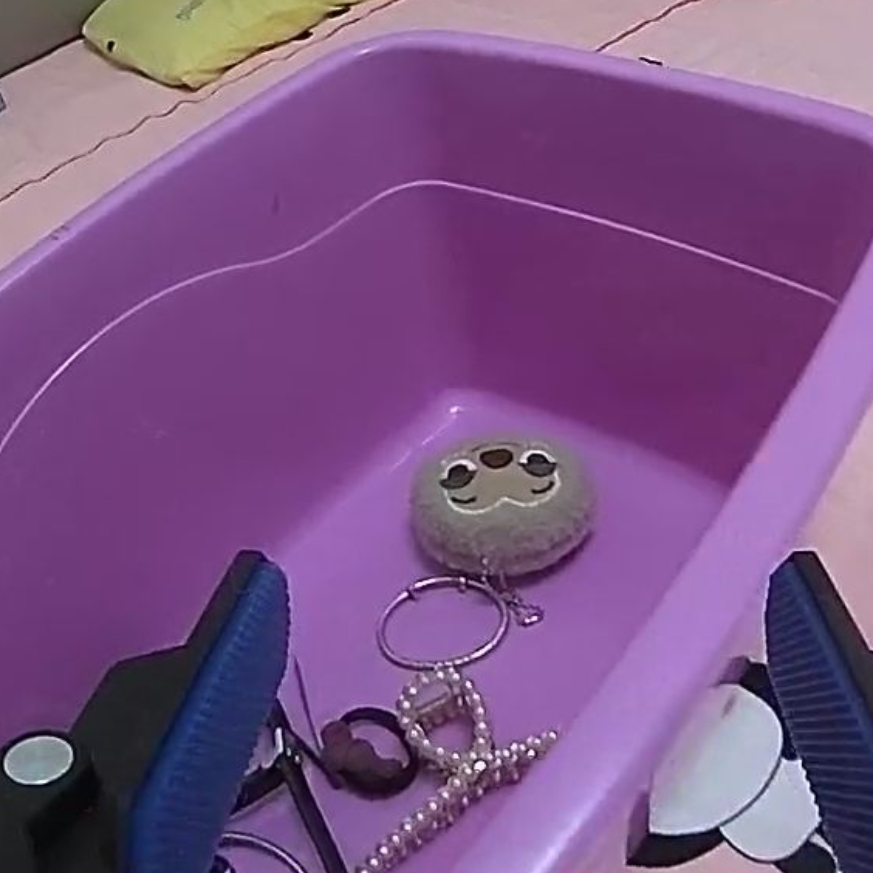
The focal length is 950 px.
the purple plastic tub at (849, 369) distance from lens: 0.211 m
the pearl clip at (462, 763) distance from lens: 0.322 m
the round plush charm at (503, 503) distance from lens: 0.383 m
the round plush charm at (503, 503) span across: 0.076 m
real distance the round plush charm at (503, 503) to the purple plastic tub at (849, 369): 0.200 m
